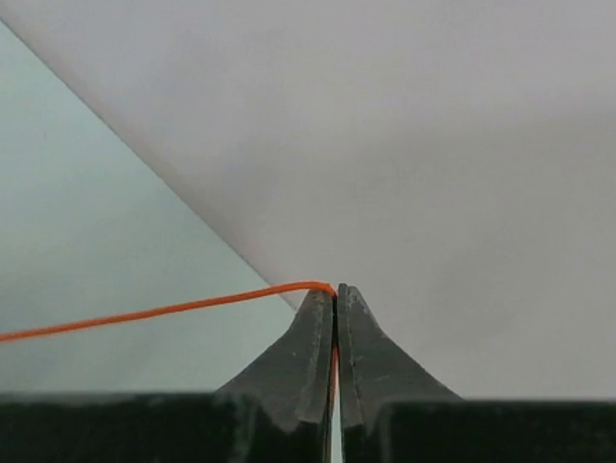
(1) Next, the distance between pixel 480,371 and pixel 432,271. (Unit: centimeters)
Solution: Approximately 12 cm.
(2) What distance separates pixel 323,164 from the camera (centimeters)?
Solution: Depth: 57 cm.
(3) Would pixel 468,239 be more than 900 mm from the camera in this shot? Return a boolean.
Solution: False
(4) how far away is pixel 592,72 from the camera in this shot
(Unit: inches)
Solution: It's roughly 16 in from the lens.
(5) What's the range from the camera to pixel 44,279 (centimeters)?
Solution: 55 cm, roughly.
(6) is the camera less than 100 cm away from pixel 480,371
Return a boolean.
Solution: True
